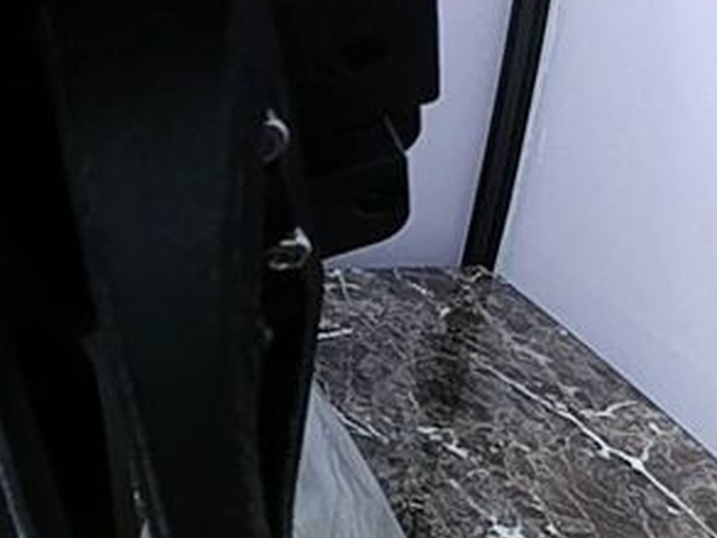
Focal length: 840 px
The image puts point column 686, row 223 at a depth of twenty-eight inches.
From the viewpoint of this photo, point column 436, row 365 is twenty-eight inches away.
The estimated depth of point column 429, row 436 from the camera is twenty-four inches.
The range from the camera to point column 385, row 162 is five inches.
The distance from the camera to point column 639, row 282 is thirty inches.
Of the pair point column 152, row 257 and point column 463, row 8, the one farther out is point column 463, row 8.
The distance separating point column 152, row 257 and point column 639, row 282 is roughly thirty inches.
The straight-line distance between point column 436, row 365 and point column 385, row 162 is twenty-three inches.
